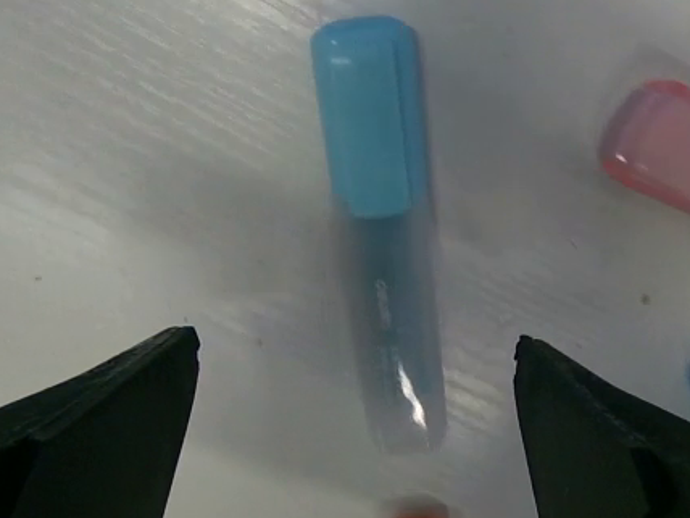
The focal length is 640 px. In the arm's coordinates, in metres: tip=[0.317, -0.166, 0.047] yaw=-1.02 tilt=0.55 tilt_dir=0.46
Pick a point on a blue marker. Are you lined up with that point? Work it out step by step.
Blue marker: at (365, 57)
Spot straight below the gripper: (350, 301)
Offset right in the picture ≈ 0.003 m
Offset up in the picture ≈ 0.065 m
Picture right, in the arm's axes = (cos(yaw), sin(yaw)) = (cos(-1.02), sin(-1.02)) = (0.523, -0.852)
Picture up, in the arm's axes = (-sin(yaw), cos(yaw)) = (0.852, 0.523)
Move = offset right × picture right + offset up × picture up = 0.003 × (0.523, -0.852) + 0.065 × (0.852, 0.523) = (0.057, 0.031) m
New position = tip + move = (0.317, -0.166) + (0.057, 0.031) = (0.374, -0.135) m
Length of the move = √(0.057² + 0.031²) = 0.065 m
Lined up (within 0.02 m)? 0.065 ≥ 0.02, so no
